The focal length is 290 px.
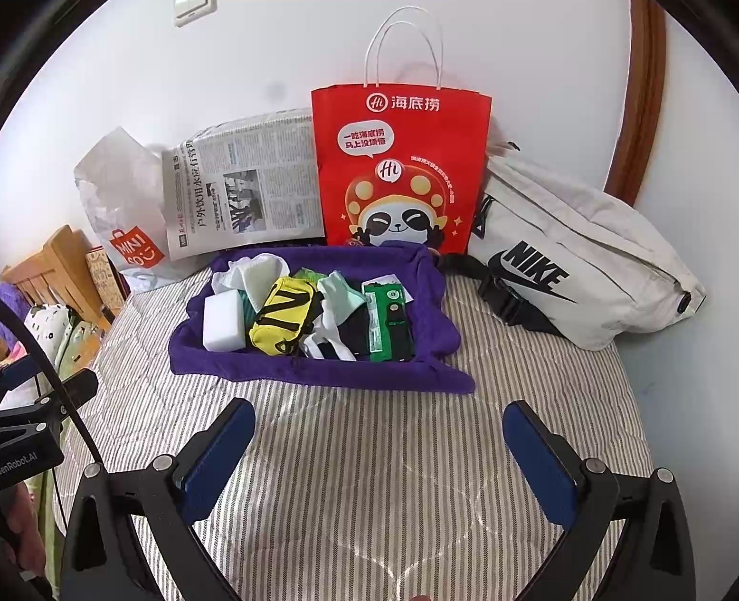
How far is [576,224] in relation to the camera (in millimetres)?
305

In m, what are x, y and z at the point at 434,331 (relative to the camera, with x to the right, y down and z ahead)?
(0.076, 0.036, 0.335)

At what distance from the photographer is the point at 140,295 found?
461mm

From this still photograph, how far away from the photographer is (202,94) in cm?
35.6

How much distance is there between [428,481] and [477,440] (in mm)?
70

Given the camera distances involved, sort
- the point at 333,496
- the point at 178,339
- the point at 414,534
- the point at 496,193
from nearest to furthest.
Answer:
the point at 414,534 → the point at 333,496 → the point at 178,339 → the point at 496,193

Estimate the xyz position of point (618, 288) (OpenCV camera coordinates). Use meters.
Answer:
(0.303, -0.021, 0.261)

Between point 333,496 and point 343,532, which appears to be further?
point 333,496

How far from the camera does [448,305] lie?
409 mm

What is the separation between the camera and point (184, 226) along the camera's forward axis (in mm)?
397

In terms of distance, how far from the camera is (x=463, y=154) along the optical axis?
13.48 inches

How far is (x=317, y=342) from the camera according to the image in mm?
333

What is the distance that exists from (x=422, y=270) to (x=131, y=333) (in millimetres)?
515

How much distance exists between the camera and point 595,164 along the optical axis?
408 millimetres

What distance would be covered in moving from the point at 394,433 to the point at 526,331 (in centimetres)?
23.7

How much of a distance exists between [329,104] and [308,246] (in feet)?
0.80

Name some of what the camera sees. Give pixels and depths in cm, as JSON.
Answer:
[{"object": "white sponge block", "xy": [223, 321], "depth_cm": 33.5}, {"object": "green packet", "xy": [385, 314], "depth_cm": 38.5}, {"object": "red paper bag", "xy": [400, 169], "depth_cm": 37.3}, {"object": "white Nike bag", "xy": [578, 260], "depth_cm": 30.1}, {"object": "yellow pouch", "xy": [283, 314], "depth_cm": 34.2}, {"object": "folded newspaper", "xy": [244, 184], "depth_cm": 39.8}]

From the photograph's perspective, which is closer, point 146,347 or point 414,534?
point 414,534
